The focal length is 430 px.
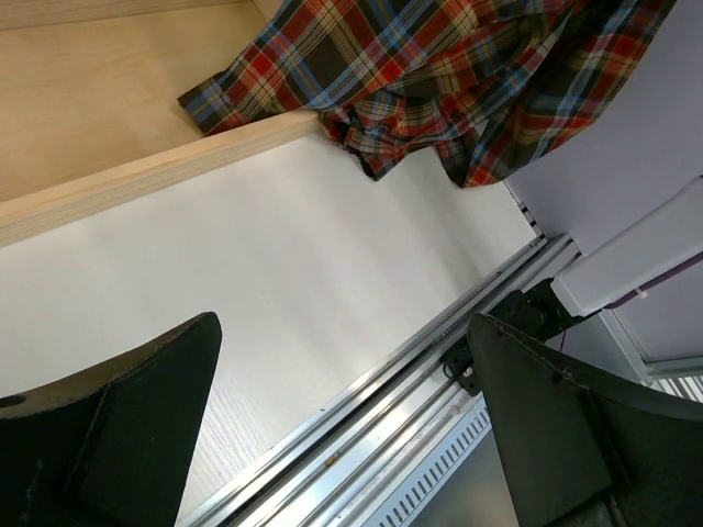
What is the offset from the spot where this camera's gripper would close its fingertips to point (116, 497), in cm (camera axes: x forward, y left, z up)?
(-6.6, 4.4, -2.6)

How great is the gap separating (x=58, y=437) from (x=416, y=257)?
0.568 meters

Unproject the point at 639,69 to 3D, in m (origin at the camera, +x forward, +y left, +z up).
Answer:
(0.623, -0.422, 0.291)

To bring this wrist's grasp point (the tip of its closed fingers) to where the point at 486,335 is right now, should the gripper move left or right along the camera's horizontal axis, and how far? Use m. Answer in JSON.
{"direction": "right", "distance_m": 0.044}

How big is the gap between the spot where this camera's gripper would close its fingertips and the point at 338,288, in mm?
390

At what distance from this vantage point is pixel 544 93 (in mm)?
558

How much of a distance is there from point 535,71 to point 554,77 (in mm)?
28

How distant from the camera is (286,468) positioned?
1.450 feet

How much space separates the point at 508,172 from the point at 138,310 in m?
0.544

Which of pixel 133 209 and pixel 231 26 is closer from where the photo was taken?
pixel 133 209

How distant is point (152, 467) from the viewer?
0.318ft

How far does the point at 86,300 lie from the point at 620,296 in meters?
0.542

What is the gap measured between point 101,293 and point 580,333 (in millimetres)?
718

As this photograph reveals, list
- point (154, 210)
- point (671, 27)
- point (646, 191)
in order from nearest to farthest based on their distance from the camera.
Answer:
1. point (154, 210)
2. point (671, 27)
3. point (646, 191)

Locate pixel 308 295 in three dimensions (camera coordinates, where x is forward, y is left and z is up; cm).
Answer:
(51.6, 5.4, -3.4)

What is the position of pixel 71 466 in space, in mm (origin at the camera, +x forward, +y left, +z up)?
(69, 46, -33)

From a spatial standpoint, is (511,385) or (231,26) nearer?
(511,385)

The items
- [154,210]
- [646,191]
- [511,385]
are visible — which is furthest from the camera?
[646,191]

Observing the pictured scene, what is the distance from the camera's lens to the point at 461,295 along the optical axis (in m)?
0.633

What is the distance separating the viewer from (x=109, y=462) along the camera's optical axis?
0.080 meters

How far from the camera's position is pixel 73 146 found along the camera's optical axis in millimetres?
441

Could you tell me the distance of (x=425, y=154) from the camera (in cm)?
69.8

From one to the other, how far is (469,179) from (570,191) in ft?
0.723

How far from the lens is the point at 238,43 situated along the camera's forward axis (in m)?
0.586

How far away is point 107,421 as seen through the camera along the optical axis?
3.11 inches

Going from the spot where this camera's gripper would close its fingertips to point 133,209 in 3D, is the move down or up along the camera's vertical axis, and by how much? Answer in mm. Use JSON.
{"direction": "up", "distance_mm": 82}

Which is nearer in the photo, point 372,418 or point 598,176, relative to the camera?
point 372,418
